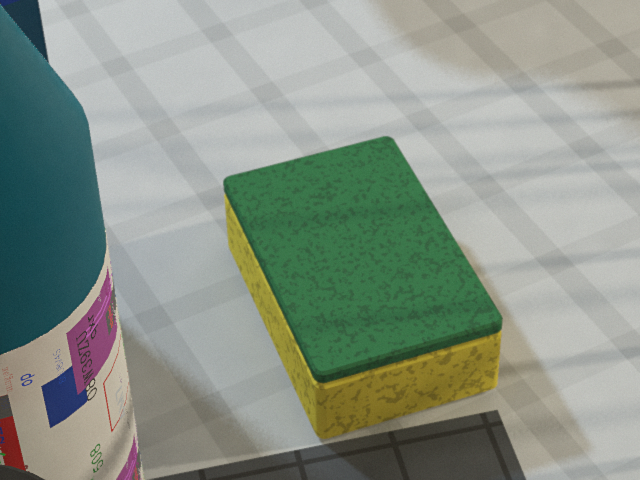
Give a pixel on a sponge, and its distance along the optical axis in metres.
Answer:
(361, 286), 0.570 metres

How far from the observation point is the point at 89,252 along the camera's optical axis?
1.331ft

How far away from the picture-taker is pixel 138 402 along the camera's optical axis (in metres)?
0.582

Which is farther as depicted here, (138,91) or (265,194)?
(138,91)

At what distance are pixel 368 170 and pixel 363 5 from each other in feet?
0.516

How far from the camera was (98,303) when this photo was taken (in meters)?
0.418

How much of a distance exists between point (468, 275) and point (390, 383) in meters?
0.048

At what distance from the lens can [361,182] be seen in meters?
0.609

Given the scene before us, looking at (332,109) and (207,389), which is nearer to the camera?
(207,389)

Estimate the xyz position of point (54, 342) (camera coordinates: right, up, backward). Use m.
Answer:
(-0.066, -0.025, -0.406)

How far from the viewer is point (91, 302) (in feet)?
1.358

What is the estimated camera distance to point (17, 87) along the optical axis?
0.373m

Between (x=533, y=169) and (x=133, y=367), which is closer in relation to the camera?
(x=133, y=367)

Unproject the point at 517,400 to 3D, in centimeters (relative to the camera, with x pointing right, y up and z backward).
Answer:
(7.0, -5.7, -57.9)

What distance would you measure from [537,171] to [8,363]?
1.040ft

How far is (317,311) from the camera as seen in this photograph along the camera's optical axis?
56.2cm

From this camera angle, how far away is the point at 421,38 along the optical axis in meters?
0.730

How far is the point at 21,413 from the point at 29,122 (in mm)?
81
